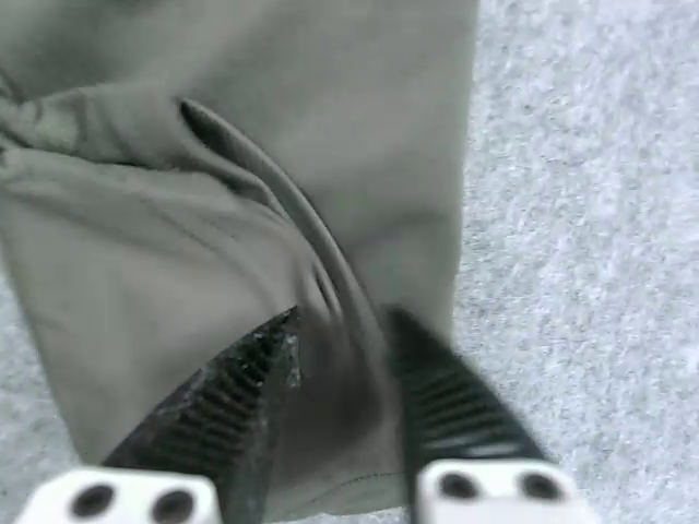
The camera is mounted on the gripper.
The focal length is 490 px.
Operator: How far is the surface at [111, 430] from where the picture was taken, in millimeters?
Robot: 156 mm.
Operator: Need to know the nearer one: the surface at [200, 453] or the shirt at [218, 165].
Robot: The surface at [200, 453].
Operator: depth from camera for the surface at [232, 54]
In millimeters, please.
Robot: 128 mm.
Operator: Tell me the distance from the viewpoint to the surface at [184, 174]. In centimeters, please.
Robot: 13.8 cm.
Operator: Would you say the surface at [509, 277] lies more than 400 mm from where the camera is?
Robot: No.
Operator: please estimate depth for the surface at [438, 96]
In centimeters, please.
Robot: 14.0 cm.
